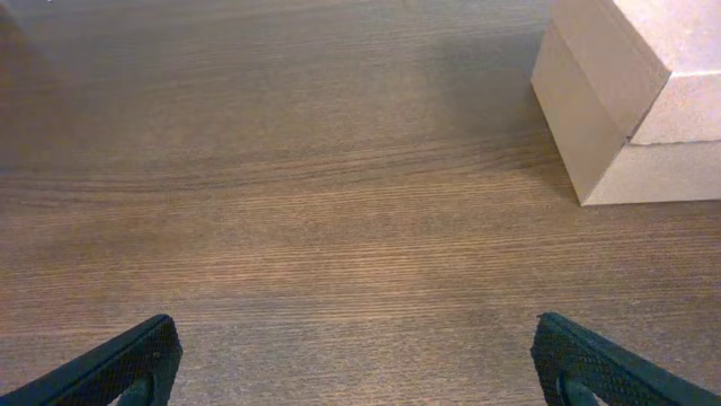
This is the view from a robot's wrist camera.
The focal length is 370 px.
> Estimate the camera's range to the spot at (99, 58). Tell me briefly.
Depth: 16.3 in.
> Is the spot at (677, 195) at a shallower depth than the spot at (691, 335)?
no
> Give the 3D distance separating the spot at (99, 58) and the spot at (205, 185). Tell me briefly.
About 10.5 in apart.
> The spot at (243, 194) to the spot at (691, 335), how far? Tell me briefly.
11.3 in or so.
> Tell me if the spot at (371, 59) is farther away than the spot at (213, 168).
yes
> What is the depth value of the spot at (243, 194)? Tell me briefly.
Looks like 10.9 in.
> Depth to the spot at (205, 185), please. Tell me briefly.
11.3 in.
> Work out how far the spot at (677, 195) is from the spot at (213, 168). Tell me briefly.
12.9 in or so.
